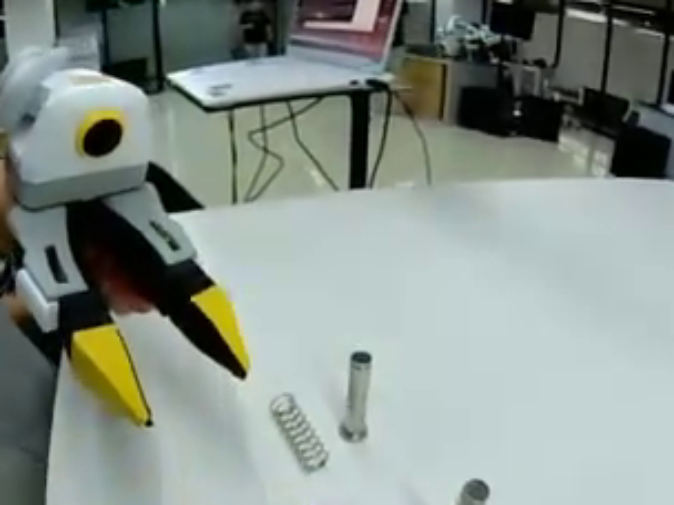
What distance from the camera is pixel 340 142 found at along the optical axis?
3.481 m

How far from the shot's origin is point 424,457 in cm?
24.6

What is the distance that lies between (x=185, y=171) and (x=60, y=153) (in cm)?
273.3

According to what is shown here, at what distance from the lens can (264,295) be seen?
398mm

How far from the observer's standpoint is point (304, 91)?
1.901 feet

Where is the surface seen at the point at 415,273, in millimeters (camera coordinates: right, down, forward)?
(75, 19, 443)

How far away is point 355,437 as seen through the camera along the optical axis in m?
0.256

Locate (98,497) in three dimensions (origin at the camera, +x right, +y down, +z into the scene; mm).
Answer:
(-128, 130, 205)

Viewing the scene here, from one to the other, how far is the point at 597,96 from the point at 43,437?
5.317m

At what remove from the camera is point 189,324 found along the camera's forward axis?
22.4 cm

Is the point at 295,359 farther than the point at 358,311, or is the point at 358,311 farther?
the point at 358,311

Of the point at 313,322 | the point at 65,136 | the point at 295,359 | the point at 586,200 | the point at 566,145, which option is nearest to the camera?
the point at 65,136

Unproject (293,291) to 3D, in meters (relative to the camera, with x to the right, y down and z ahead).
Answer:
(-0.037, 0.033, 0.405)

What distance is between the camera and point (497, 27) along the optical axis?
480.3cm

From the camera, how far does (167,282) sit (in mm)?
225

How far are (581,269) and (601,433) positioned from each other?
0.829 ft

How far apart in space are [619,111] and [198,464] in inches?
202.06

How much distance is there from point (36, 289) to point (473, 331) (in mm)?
307

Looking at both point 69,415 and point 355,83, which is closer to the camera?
point 69,415

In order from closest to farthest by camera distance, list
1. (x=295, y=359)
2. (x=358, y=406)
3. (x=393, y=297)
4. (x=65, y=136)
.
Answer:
(x=65, y=136)
(x=358, y=406)
(x=295, y=359)
(x=393, y=297)

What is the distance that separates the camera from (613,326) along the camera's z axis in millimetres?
375

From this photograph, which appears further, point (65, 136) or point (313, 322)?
point (313, 322)

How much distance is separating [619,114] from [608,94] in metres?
0.351
